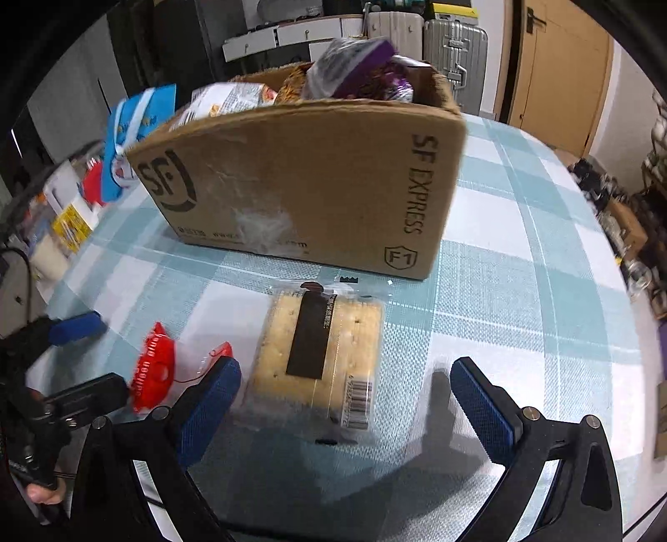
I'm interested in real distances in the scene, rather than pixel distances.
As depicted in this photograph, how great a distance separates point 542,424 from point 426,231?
96 mm

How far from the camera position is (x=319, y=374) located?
11.0 cm

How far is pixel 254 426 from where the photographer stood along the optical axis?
0.110 meters

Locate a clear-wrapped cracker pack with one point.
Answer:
(325, 359)

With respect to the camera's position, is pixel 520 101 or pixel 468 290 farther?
pixel 520 101

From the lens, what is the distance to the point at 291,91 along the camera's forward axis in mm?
126

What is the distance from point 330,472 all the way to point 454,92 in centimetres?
159.1

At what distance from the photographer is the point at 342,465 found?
0.097 m

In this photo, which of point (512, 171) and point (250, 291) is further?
point (512, 171)

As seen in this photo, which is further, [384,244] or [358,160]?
[384,244]

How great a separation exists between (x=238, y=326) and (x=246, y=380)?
3.4 centimetres

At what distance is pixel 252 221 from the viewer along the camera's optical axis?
14.1 cm

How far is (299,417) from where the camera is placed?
0.112 m

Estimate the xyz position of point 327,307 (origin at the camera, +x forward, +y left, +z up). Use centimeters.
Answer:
(12.7, 0.9, -0.9)

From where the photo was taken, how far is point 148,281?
16.9cm

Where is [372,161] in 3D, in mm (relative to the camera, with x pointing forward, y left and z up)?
(91, -11, 50)

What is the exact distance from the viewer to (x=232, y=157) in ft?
0.334

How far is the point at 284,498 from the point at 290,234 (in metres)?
0.142
